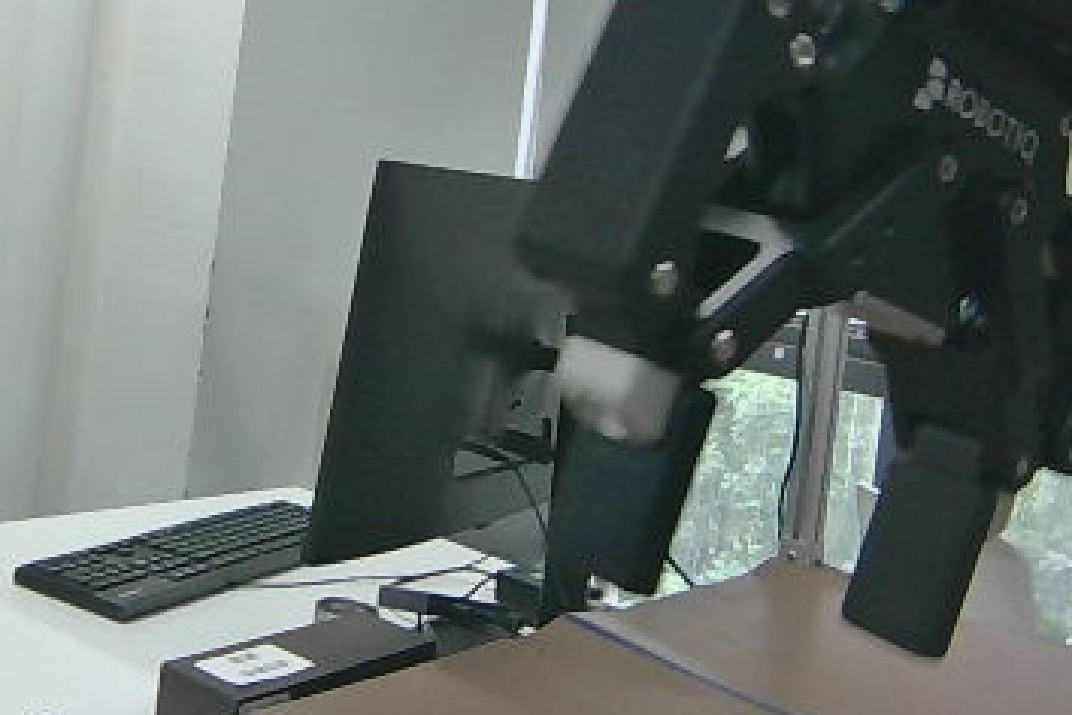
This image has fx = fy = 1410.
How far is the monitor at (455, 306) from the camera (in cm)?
118.7
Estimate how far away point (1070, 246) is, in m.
0.28
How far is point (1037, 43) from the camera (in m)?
0.24
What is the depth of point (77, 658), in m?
1.16
